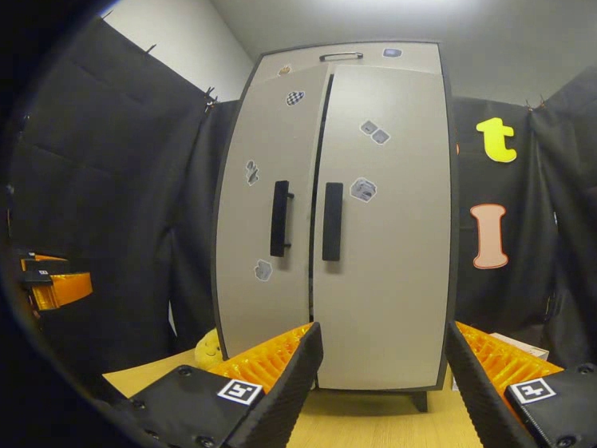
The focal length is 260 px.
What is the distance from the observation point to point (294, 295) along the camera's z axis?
446 millimetres

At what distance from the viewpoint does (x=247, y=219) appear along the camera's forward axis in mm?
509

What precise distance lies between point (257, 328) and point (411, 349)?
0.31 metres

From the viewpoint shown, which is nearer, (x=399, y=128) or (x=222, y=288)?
(x=399, y=128)

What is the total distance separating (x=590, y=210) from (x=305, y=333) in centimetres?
103.4

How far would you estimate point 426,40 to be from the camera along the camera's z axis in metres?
0.46

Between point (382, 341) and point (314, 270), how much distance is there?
0.20 metres

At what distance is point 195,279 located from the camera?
1.04 meters

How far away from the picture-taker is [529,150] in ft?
2.62

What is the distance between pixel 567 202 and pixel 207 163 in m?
1.58

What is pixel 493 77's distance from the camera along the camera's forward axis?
33.86 inches

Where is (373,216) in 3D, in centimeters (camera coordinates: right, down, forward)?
(12.8, -1.4, 42.2)

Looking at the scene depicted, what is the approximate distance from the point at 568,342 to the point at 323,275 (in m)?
1.06

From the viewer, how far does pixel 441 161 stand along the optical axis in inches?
16.39

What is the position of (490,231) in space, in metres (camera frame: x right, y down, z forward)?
(0.802, 0.044, 0.849)

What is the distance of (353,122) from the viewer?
1.447 ft

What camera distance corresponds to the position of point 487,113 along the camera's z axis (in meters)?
0.90

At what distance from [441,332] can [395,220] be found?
267 millimetres

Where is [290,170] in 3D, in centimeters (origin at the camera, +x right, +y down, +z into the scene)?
(-1.9, -11.1, 46.7)

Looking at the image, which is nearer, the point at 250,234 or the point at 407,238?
the point at 407,238

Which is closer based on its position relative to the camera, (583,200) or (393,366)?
(393,366)
